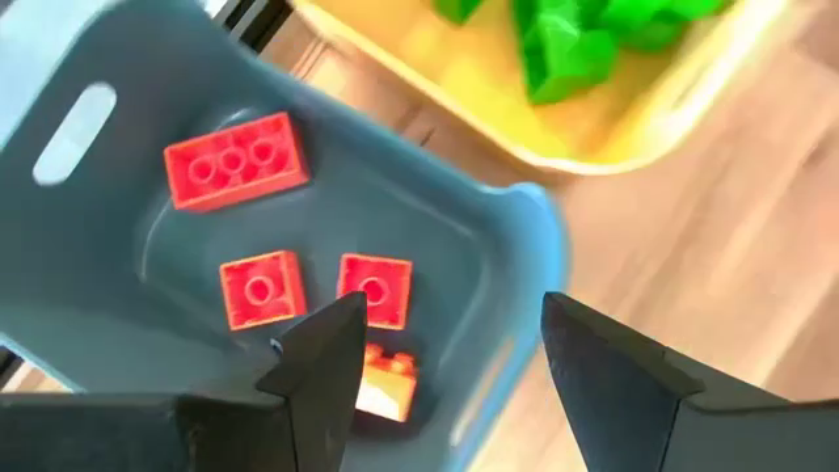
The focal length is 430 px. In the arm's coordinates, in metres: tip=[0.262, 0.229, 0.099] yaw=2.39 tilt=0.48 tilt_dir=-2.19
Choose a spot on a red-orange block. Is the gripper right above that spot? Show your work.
Red-orange block: pixel (376, 275)
Spot straight below the gripper: (459, 303)
Error right in the image ≈ -0.039 m
Error up in the image ≈ 0.014 m
Image right, in the arm's axes = (cos(yaw), sin(yaw)) = (cos(2.39), sin(2.39)) = (-0.731, 0.683)
Image up, in the arm's axes = (-sin(yaw), cos(yaw)) = (-0.683, -0.731)
Move = error right × image right + error up × image up = -0.039 × (-0.731, 0.683) + 0.014 × (-0.683, -0.731) = (0.019, -0.037) m
Goal = tip + move = (0.262, 0.229) + (0.019, -0.037) = (0.281, 0.192) m
Distance to move = √(0.019² + (-0.037)²) = 0.042 m
Lined up (within 0.02 m)? 0.042 ≥ 0.02, so no
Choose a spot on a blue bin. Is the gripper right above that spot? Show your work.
Blue bin: pixel (112, 307)
Spot straight below the gripper: (459, 303)
Error right in the image ≈ -0.165 m
Error up in the image ≈ -0.001 m
Image right, in the arm's axes = (cos(yaw), sin(yaw)) = (cos(2.39), sin(2.39)) = (-0.731, 0.683)
Image up, in the arm's axes = (-sin(yaw), cos(yaw)) = (-0.683, -0.731)
Move = error right × image right + error up × image up = -0.165 × (-0.731, 0.683) + (-0.001) × (-0.683, -0.731) = (0.121, -0.112) m
Goal = tip + move = (0.262, 0.229) + (0.121, -0.112) = (0.383, 0.117) m
Distance to move = √(0.121² + (-0.112)²) = 0.165 m
Lined up (within 0.02 m)? 0.165 ≥ 0.02, so no
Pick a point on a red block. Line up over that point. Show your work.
Red block: pixel (234, 164)
Spot straight below the gripper: (459, 303)
Error right in the image ≈ -0.114 m
Error up in the image ≈ 0.072 m
Image right, in the arm's axes = (cos(yaw), sin(yaw)) = (cos(2.39), sin(2.39)) = (-0.731, 0.683)
Image up, in the arm's axes = (-sin(yaw), cos(yaw)) = (-0.683, -0.731)
Move = error right × image right + error up × image up = -0.114 × (-0.731, 0.683) + 0.072 × (-0.683, -0.731) = (0.034, -0.130) m
Goal = tip + move = (0.262, 0.229) + (0.034, -0.130) = (0.296, 0.099) m
Distance to move = √(0.034² + (-0.130)²) = 0.134 m
Lined up before the move (within 0.02 m)? 0.134 ≥ 0.02, so no
